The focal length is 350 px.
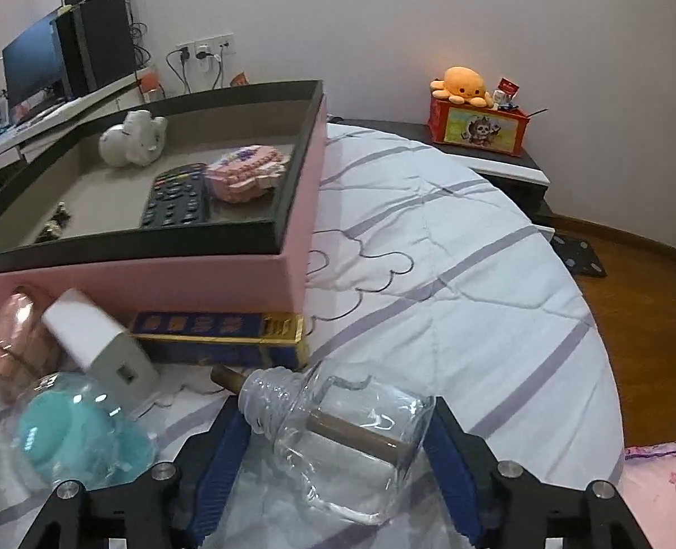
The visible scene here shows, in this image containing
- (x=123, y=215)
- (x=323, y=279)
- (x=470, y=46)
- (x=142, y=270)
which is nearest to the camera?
(x=142, y=270)

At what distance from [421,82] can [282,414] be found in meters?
1.339

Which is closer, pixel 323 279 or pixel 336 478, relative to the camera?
pixel 336 478

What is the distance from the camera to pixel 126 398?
0.114m

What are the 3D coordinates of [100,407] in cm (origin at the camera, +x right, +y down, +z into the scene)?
(-8.9, 4.7, 10.0)

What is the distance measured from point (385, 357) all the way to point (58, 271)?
0.153 meters

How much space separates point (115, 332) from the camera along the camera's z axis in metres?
0.108

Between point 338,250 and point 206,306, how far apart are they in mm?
79

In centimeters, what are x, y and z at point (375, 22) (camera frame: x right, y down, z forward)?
(13.4, -91.5, 99.7)

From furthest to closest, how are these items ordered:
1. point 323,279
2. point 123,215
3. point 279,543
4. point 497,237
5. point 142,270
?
1. point 123,215
2. point 497,237
3. point 323,279
4. point 142,270
5. point 279,543

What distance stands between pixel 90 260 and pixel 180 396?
0.070 m

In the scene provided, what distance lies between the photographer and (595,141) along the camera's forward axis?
1135 mm

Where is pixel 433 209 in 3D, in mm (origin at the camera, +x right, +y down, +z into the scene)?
(61, -42, 214)

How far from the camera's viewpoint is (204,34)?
103.6 cm

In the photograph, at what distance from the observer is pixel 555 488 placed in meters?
0.061

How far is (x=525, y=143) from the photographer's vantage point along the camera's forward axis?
1.232 metres

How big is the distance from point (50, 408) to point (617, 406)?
0.244 meters

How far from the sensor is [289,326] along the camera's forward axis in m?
0.131

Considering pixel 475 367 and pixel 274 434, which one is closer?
pixel 274 434

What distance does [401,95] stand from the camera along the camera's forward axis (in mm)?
1187

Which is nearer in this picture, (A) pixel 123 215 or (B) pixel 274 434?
(B) pixel 274 434

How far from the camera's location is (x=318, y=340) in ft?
0.475

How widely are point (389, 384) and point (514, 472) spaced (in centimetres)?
5.4
